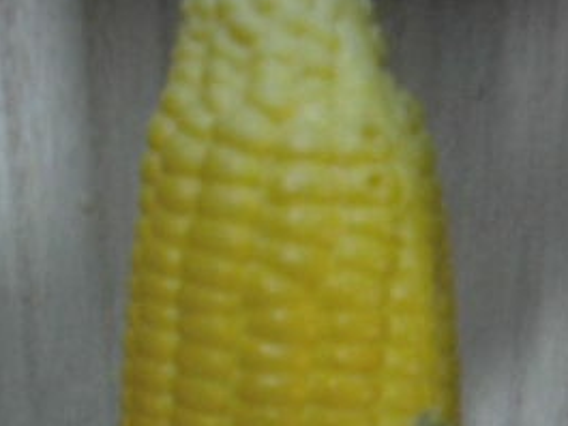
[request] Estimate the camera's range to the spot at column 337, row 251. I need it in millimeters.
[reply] Approx. 113 mm
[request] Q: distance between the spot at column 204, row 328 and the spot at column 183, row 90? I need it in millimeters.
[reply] Approx. 28 mm
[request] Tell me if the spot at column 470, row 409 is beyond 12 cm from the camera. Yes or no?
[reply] Yes
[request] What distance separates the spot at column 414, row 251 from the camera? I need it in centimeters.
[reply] Approx. 11.6 cm
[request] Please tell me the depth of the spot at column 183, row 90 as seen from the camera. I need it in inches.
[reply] Approx. 4.6 in
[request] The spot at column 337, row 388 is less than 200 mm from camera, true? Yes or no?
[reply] Yes
